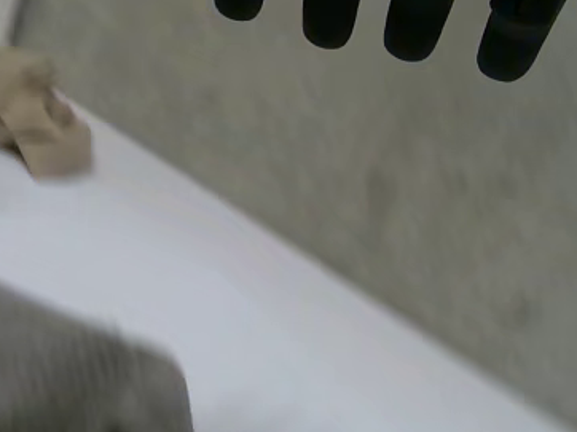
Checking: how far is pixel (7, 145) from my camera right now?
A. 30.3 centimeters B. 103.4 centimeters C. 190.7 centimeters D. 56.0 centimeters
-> D
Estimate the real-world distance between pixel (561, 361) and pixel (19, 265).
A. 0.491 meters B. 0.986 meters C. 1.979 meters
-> A
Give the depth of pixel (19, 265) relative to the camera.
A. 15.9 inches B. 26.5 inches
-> A
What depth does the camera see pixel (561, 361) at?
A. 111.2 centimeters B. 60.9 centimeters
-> B
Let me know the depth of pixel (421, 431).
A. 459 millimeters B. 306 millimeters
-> A
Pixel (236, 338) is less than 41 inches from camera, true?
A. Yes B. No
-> A
